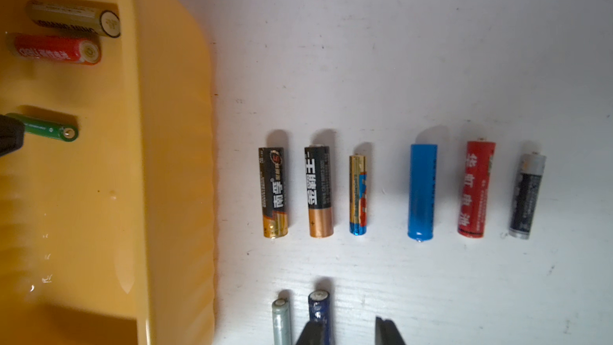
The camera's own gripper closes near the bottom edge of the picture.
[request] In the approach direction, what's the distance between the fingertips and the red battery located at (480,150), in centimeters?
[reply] Approx. 6.3 cm.
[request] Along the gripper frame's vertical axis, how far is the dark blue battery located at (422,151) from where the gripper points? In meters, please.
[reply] 0.041 m up.
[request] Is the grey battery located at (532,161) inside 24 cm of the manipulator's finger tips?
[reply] Yep.
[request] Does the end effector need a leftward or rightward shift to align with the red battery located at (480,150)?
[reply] Right.
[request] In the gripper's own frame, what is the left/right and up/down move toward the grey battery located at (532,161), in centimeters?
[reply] 9.5 cm to the right, 3.7 cm up.
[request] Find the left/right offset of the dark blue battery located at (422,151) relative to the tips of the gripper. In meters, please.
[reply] 0.039 m to the right.
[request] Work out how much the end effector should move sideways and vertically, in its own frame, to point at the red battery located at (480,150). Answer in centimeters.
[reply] 6.7 cm to the right, 4.3 cm up.
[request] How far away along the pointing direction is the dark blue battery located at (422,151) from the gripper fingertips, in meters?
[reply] Approx. 0.066 m.
